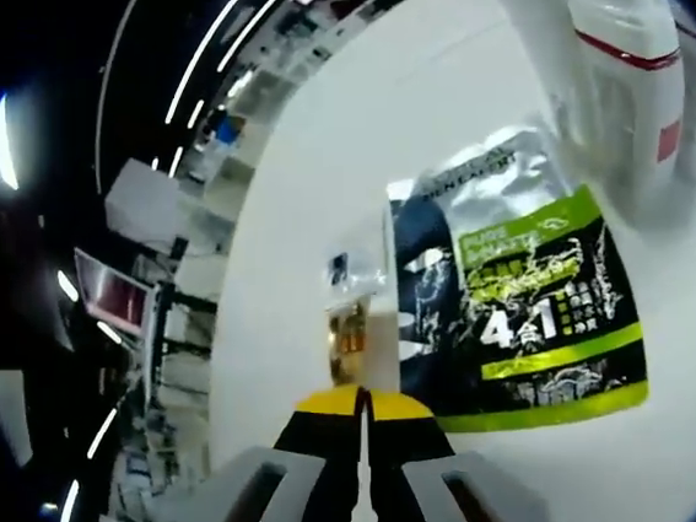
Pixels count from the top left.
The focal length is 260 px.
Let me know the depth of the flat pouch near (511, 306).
95 millimetres
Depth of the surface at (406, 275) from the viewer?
148 millimetres
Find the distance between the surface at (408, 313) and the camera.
138 millimetres
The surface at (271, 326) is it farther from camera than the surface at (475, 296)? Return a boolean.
true
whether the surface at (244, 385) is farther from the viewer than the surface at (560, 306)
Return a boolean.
true
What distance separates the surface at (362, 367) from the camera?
148 millimetres
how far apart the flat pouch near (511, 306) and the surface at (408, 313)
58 millimetres
